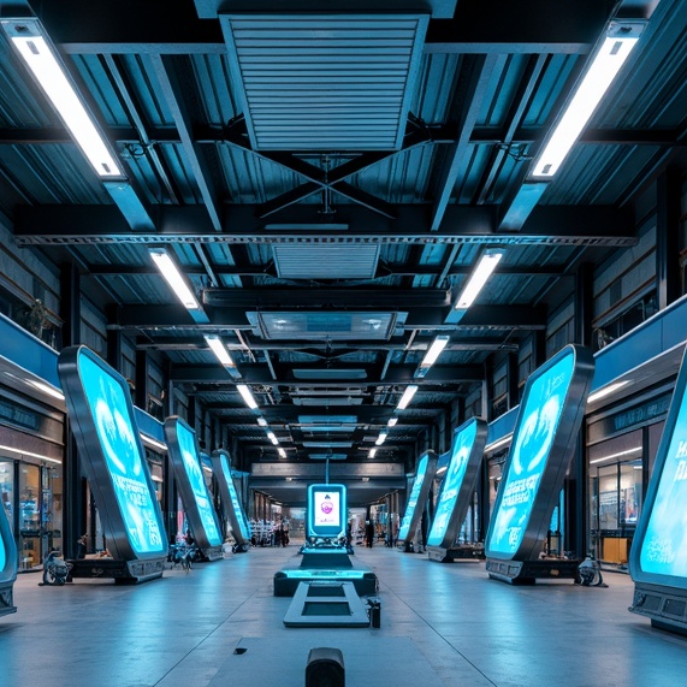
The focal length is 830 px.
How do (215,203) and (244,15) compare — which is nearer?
(244,15)

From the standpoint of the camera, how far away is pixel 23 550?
17.0 m

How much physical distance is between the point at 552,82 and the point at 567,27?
2397 millimetres

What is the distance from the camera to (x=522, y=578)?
1313cm

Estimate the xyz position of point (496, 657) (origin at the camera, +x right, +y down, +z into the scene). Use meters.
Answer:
(1.10, 2.26, 5.85)

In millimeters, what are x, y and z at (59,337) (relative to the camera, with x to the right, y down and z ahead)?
(-6134, -116, 17725)

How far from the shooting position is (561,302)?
21.1 meters

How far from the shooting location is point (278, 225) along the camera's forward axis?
13.6 meters

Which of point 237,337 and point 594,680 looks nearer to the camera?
point 594,680

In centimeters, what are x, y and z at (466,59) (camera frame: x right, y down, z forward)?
(150, -346, 1043)

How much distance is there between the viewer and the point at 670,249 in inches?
548

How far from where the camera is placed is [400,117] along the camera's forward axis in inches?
363

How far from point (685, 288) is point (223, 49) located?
29.7ft

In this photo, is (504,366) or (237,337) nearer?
(237,337)

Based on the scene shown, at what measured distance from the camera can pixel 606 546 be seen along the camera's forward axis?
1903 cm

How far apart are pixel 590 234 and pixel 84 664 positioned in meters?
12.0

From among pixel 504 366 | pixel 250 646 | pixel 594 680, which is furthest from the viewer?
pixel 504 366

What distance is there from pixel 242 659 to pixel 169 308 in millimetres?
16479

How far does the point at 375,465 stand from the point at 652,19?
47.7 m

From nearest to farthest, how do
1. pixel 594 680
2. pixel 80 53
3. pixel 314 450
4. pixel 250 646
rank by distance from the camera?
pixel 594 680, pixel 250 646, pixel 80 53, pixel 314 450

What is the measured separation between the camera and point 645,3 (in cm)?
772

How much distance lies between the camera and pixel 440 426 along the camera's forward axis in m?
40.1

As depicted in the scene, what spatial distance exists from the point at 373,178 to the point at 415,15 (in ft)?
22.0
